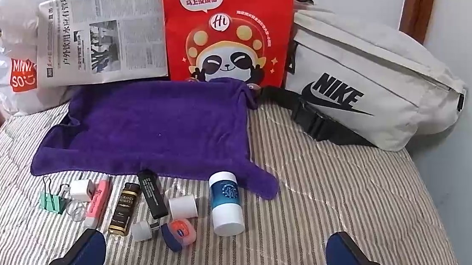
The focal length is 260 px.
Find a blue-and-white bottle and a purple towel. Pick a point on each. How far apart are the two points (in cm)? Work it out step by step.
Blue-and-white bottle: pixel (225, 202), depth ~ 29.7 cm
Purple towel: pixel (151, 132), depth ~ 43.2 cm
Difference across the image ~ 15.3 cm
Depth difference = 43.2 - 29.7 = 13.5 cm
Straight-line distance = sqrt(difference across the image**2 + depth difference**2) = sqrt(15.3**2 + 13.5**2) = 20.4 cm
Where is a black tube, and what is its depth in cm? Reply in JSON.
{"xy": [152, 193], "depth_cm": 33.5}
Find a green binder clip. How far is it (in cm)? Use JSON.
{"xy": [50, 202], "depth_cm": 31.8}
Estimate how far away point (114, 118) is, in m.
0.463
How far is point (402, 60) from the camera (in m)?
0.298
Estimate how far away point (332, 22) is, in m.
0.369
